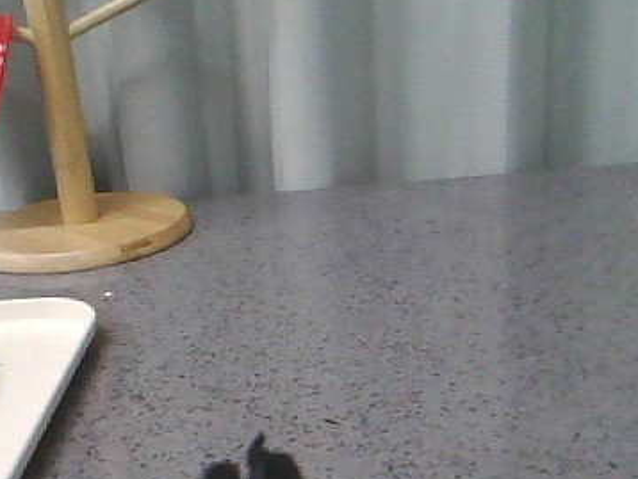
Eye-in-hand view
Prompt: Estimate the distance from the camera to point (79, 319). In m, please. Answer in JSON.
Response: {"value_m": 0.428}

Prompt: Estimate the distance from the camera to point (54, 8). In m, please. Answer in JSON.
Response: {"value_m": 0.535}

Prompt: Estimate the distance from the camera to point (359, 136). In m, please. Answer in JSON.
Response: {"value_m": 0.677}

Prompt: Estimate the distance from the camera to point (346, 355). In m, please. Answer in JSON.
Response: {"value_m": 0.395}

Prompt: Estimate the distance from the camera to point (637, 209). In m, please. Answer in JSON.
Response: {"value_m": 0.582}

Prompt: Estimate the distance from the camera to point (86, 164). In m, please. Answer in JSON.
Response: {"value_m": 0.577}

Prompt: Along the viewing direction, how far away is point (72, 75), in m? Answer in JSON.
Response: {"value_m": 0.558}

Prompt: Now find how far point (359, 136) is from point (54, 8). In m, please. Answer in JSON.
Response: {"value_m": 0.247}

